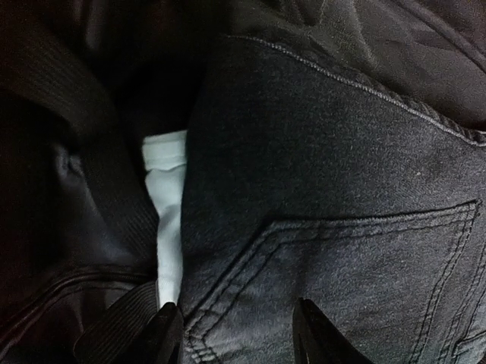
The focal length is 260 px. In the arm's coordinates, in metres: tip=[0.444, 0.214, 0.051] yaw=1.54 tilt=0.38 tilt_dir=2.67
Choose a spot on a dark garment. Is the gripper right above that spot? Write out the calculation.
Dark garment: at (335, 193)
Going straight down, the gripper lands at: (239, 312)
Gap right in the image ≈ 0.033 m
Gap up in the image ≈ 0.048 m
Image right, in the arm's axes = (cos(yaw), sin(yaw)) = (cos(1.54), sin(1.54)) = (0.031, 1.000)
Image up, in the arm's axes = (-sin(yaw), cos(yaw)) = (-1.000, 0.031)
Move = gap right * image right + gap up * image up = 0.033 * (0.031, 1.000) + 0.048 * (-1.000, 0.031) = (-0.047, 0.034) m
Target = tip + move = (0.444, 0.214) + (-0.047, 0.034) = (0.397, 0.248) m
Length of the move = sqrt((-0.047)^2 + 0.034^2) = 0.058 m
Lined up (within 0.02 m)? 0.058 >= 0.02, so no
